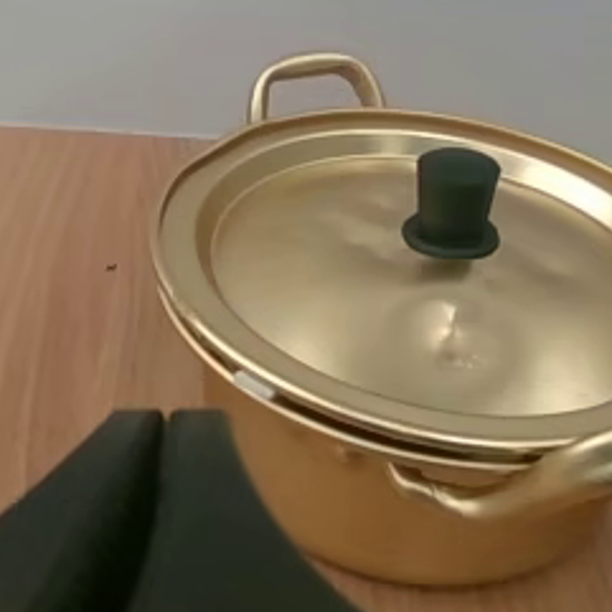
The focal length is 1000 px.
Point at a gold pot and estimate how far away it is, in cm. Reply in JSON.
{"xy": [471, 339], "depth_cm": 25.7}
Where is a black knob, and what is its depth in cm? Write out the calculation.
Position in the image: (453, 229)
Opposite edges: (450, 148), (450, 257)
Apparent size = 257 - 148 = 109 px
Physical size ≈ 3.1 cm
Distance = focal length · physical size / apparent size = 1000 · 3.1 / 109 = 28.4 cm
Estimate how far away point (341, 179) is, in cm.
32.8
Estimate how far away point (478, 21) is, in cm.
46.7
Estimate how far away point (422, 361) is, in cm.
24.9
